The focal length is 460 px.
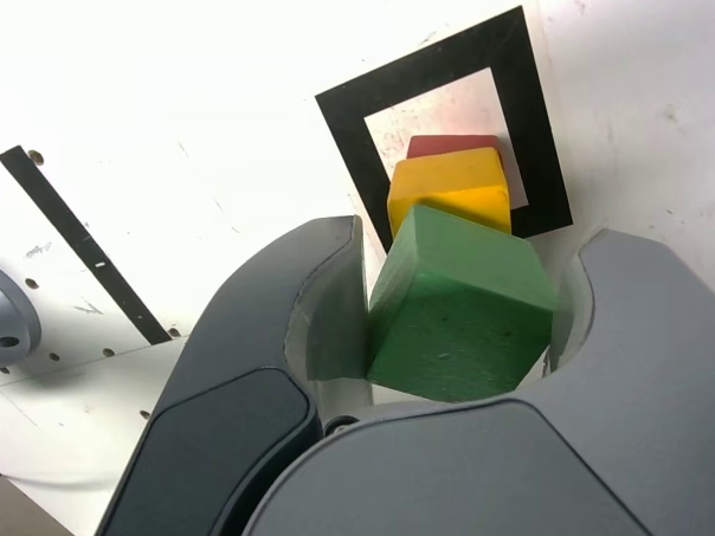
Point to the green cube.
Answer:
[458,304]

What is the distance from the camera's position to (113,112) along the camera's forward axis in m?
0.240

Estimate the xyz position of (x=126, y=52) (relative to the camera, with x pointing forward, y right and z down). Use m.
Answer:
(0.222, -0.113, -0.105)

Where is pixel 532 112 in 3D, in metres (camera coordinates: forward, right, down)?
(0.208, 0.080, -0.071)

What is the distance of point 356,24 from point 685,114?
0.149 metres

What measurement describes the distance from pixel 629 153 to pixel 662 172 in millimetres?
19

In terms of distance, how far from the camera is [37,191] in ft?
0.900

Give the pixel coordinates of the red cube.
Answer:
[453, 146]

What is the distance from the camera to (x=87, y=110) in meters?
0.242

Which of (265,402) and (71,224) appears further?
(71,224)

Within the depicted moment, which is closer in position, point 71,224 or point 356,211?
point 356,211

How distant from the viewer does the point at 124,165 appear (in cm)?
25.6

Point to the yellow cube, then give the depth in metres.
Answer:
(449, 189), 0.152 metres

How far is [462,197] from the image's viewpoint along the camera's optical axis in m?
0.150

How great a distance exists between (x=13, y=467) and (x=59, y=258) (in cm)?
29.6

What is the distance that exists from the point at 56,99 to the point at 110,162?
40mm

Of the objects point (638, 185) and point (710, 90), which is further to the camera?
point (638, 185)

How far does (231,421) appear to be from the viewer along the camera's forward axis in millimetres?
68

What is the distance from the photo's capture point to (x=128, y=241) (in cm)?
28.4

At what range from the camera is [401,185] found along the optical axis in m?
0.163
